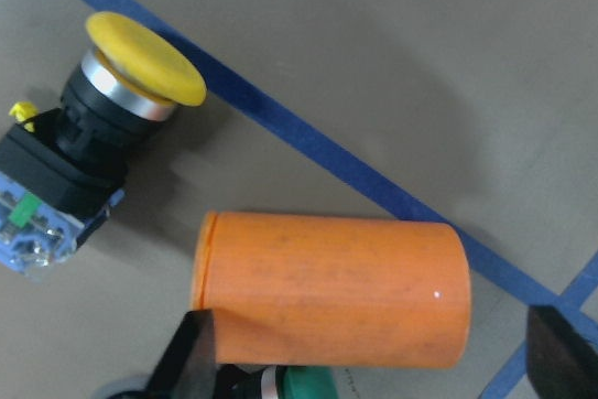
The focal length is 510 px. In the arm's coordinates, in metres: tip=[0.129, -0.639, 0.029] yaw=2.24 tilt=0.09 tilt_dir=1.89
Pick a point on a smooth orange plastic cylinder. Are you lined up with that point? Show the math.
Smooth orange plastic cylinder: at (329, 289)
Going straight down, the gripper lands at: (366, 319)
Gap right in the picture ≈ -0.012 m
Gap up in the picture ≈ 0.016 m
Picture right, in the arm's axes = (cos(yaw), sin(yaw)) = (cos(2.24), sin(2.24)) = (-0.620, 0.784)
Picture up, in the arm's axes = (-sin(yaw), cos(yaw)) = (-0.784, -0.620)
Move = gap right × picture right + gap up × picture up = -0.012 × (-0.620, 0.784) + 0.016 × (-0.784, -0.620) = (-0.005, -0.019) m
New position = tip + move = (0.129, -0.639) + (-0.005, -0.019) = (0.124, -0.658) m
Length of the move = √((-0.005)² + (-0.019)²) = 0.01965 m
Lined up (within 0.02 m)? 0.01965 < 0.02, so yes
